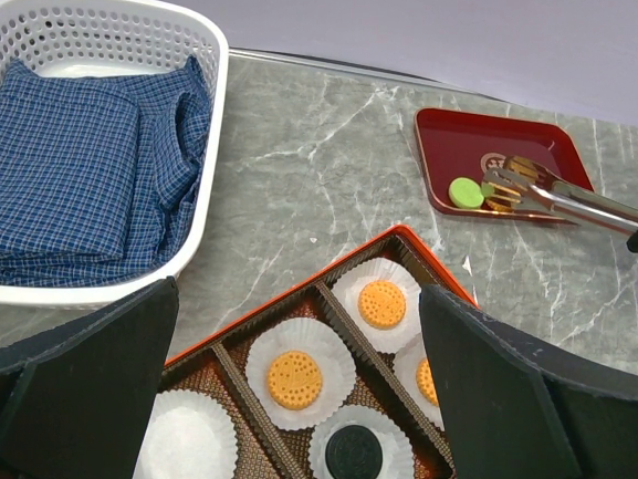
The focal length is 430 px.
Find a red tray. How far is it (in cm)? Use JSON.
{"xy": [462, 144], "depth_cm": 58.0}
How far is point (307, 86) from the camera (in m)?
0.582
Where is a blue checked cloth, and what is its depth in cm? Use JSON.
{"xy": [89, 168], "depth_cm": 39.7}
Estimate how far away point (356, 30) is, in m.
0.589
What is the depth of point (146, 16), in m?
0.479
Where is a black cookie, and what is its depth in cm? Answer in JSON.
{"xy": [354, 453], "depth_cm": 35.3}
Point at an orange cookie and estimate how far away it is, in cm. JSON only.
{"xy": [295, 381], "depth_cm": 37.1}
